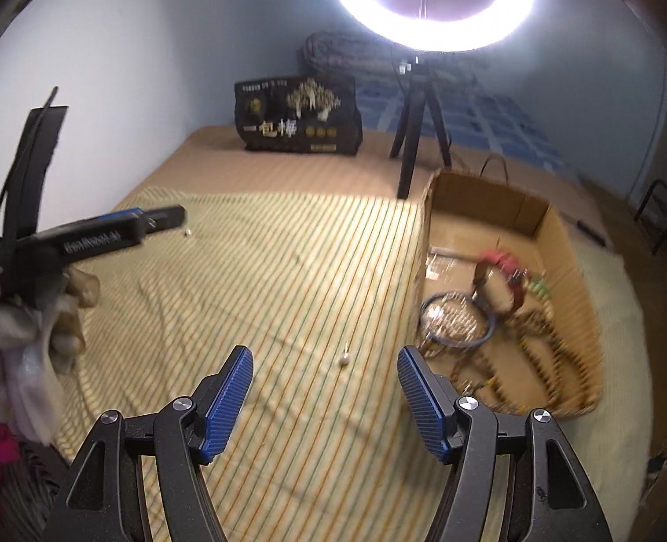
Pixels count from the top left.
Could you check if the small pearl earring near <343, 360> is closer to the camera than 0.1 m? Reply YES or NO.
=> NO
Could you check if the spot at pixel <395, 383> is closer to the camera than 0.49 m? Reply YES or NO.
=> YES
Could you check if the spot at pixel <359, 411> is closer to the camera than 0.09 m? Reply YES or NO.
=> NO
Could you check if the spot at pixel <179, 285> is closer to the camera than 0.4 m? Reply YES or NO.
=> YES
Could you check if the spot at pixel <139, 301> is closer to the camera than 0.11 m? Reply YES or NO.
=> NO
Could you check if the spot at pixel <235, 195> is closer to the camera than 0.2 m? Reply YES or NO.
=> NO
